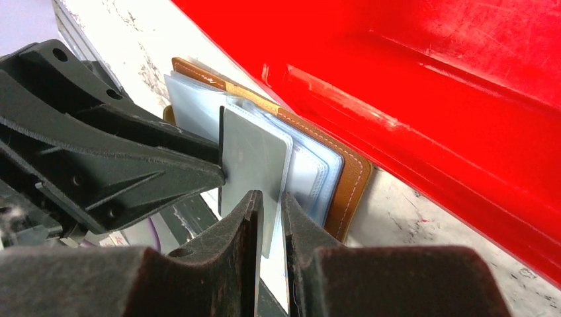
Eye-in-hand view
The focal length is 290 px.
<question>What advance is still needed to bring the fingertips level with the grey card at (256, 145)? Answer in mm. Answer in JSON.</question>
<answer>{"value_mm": 24}</answer>
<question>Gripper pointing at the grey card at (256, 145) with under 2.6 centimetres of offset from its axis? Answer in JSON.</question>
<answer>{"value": true}</answer>
